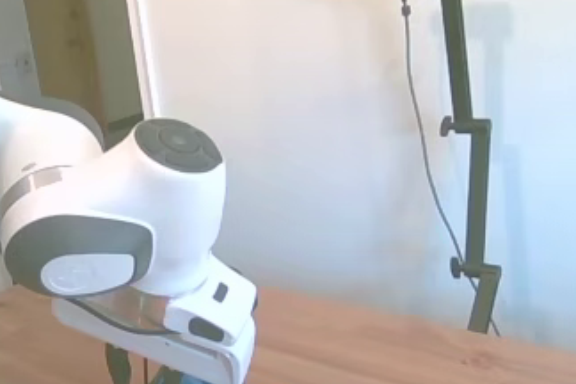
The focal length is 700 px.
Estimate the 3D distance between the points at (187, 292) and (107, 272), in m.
0.09
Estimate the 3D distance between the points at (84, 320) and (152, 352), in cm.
7.2
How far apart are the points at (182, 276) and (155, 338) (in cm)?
10.8
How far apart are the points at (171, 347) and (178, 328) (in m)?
0.06
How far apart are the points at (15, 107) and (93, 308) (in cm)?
20.7
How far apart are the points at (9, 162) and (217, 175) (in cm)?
16.6
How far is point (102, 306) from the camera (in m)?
0.66
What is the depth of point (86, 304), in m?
0.66
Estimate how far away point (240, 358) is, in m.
0.61
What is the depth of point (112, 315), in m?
0.66
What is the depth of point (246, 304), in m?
0.61
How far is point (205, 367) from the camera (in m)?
0.65
